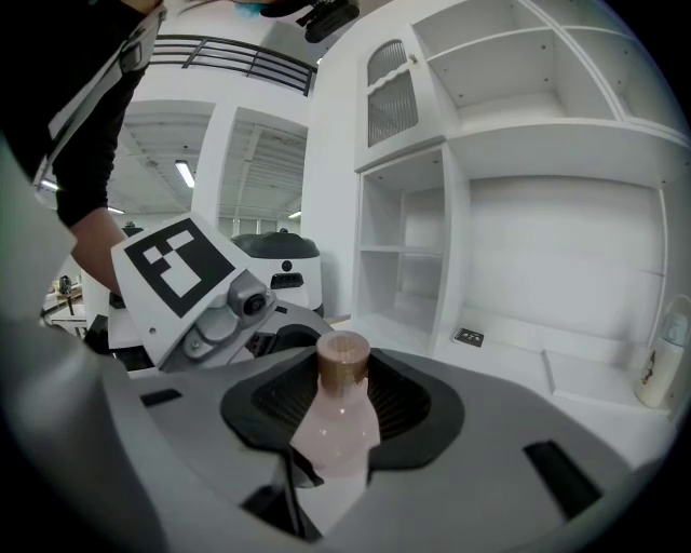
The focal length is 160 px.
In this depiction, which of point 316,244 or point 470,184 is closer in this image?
point 470,184

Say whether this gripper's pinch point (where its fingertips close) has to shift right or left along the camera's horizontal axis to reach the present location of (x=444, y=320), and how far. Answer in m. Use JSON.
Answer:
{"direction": "right", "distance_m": 0.246}

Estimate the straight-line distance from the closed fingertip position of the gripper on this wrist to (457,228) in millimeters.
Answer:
377

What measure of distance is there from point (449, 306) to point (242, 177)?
392.3 centimetres

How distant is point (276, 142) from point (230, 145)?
2.467 ft

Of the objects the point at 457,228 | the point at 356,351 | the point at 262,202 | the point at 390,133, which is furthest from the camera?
the point at 262,202

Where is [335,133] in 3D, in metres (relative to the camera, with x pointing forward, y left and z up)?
(1.037, 0.067, 1.083)

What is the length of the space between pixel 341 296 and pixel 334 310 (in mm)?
146

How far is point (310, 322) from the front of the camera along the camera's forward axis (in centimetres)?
14.3

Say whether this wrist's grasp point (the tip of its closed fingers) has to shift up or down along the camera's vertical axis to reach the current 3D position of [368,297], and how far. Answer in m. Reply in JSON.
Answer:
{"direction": "down", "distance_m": 0.037}

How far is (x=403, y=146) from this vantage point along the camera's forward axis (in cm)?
33.9

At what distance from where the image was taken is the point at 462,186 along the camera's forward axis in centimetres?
34.9

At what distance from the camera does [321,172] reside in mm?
1217

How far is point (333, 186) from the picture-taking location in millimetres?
1080

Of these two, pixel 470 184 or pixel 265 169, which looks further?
pixel 265 169

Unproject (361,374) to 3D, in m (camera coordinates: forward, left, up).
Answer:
(0.096, -0.011, -0.067)

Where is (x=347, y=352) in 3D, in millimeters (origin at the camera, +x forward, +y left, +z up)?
(96, -2, -50)

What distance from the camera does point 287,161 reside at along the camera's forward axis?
253.2 cm

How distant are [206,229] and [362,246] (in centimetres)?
44.7

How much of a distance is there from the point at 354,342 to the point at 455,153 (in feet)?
1.565

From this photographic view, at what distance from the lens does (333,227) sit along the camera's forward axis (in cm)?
110.2

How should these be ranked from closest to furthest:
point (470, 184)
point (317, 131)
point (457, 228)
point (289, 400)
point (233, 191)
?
point (289, 400) → point (457, 228) → point (470, 184) → point (317, 131) → point (233, 191)

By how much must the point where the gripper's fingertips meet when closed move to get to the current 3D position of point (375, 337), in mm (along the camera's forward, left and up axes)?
(335, -97, -134)

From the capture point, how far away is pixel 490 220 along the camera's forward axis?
0.398 meters

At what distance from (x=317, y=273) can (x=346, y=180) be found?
618 mm

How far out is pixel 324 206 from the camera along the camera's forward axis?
1.186 metres
